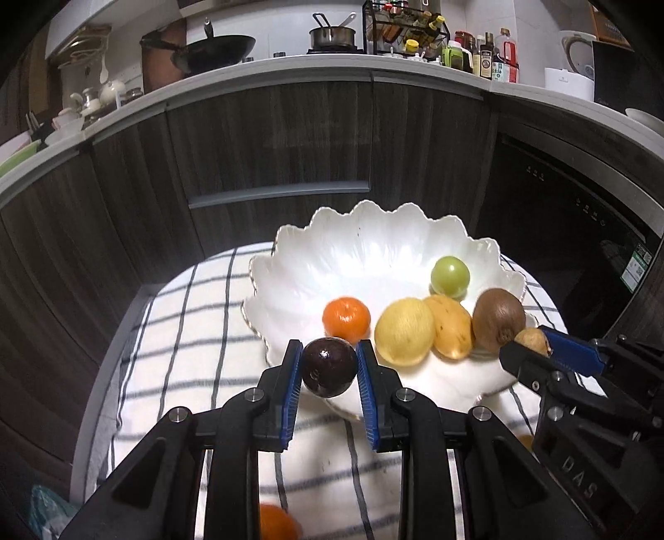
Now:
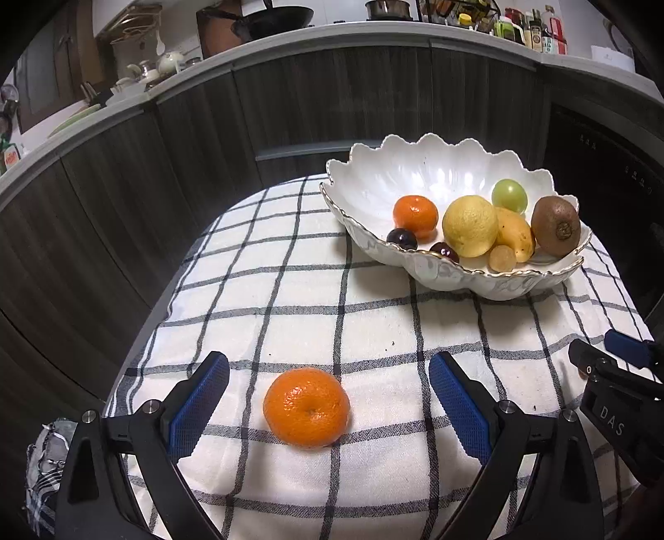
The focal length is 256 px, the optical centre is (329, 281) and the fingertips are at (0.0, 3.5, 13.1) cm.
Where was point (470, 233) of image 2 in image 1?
[403, 352]
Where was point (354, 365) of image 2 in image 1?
[296, 485]
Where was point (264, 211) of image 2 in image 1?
[193, 300]
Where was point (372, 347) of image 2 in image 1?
[310, 466]
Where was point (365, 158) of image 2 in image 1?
[294, 242]
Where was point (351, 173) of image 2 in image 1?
[278, 265]
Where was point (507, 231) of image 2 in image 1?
[446, 332]
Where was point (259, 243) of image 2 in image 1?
[191, 346]
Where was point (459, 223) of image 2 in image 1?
[391, 342]
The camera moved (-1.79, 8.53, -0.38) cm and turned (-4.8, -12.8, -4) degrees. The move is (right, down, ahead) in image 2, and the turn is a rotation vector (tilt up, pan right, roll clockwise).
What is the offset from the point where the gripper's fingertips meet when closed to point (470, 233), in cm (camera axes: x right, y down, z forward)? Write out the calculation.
Match in image 1: (403, 352)
Lens distortion: too large to triangulate
Estimated depth ≈ 18.4 cm
Right of the camera ≈ 11.6 cm
Down from the camera ≈ -3.9 cm
From the fingertips = (right, down, depth) − fingertips = (11.6, -3.9, 18.4) − (0.0, 3.5, 13.1) = (11.6, -7.4, 5.3) cm
Between the fingers? no
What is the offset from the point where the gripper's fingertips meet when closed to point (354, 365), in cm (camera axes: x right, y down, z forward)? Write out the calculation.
Match in image 1: (296, 485)
Lens distortion: too large to triangulate
Estimated depth ≈ 17.0 cm
Right of the camera ≈ 1.8 cm
Down from the camera ≈ 5.8 cm
From the fingertips = (right, down, depth) − fingertips = (1.8, 5.8, 17.0) − (0.0, 3.5, 13.1) = (1.8, 2.3, 3.9) cm
Between the fingers? no
